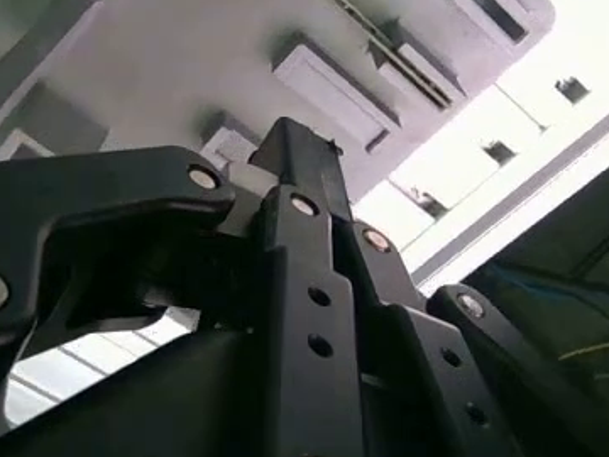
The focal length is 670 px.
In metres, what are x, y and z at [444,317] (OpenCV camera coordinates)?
(0.024, 0.016, 0.122)

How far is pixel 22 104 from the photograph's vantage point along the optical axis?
0.849 ft

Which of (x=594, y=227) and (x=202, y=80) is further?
(x=594, y=227)

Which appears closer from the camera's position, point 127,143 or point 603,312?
point 127,143

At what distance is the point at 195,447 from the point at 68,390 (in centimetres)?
35.2

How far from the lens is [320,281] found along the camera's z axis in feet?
0.331

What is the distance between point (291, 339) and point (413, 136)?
0.222m

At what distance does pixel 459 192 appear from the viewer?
12.61 inches

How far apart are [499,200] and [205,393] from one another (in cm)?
26.6

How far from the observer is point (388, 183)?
0.316 m

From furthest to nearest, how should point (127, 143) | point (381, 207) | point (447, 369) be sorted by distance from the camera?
1. point (381, 207)
2. point (127, 143)
3. point (447, 369)

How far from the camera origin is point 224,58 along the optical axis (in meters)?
0.270

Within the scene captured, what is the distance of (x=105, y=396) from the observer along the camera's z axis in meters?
0.073

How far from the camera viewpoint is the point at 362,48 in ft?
0.886

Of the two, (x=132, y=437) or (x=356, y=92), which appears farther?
(x=356, y=92)

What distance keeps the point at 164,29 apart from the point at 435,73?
0.353 ft

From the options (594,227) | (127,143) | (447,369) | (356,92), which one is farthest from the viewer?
(594,227)

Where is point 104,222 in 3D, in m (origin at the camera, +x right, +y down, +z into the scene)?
(-0.029, -0.001, 0.095)

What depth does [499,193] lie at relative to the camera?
32.1 cm

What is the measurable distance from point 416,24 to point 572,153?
101 millimetres

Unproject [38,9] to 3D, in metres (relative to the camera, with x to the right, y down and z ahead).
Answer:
(-0.107, -0.088, 0.256)

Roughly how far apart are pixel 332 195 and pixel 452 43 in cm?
15.3

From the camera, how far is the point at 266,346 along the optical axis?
0.084 m
